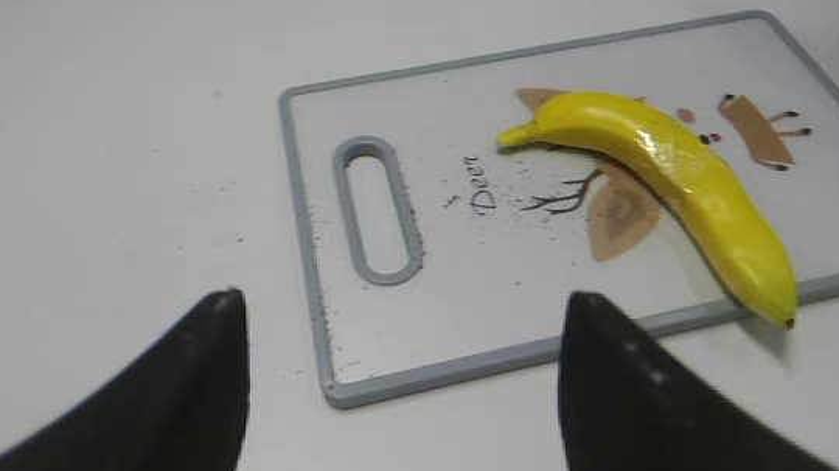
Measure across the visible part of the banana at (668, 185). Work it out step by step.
Real span ≈ 16.0 cm
Opposite edges: (543, 104), (791, 265)
Span in the image = √((791 − 543)² + (265 − 104)²) = 296 px
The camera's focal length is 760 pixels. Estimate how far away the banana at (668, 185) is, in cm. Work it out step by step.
Depth = focal length × real span ÷ span in the image = 760 × 16.0 ÷ 296 = 41.1 cm
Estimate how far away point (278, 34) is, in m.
0.562
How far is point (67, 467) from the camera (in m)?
0.073
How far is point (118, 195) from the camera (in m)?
0.463
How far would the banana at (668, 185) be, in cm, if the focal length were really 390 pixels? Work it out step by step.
Depth = focal length × real span ÷ span in the image = 390 × 16.0 ÷ 296 = 21.1 cm
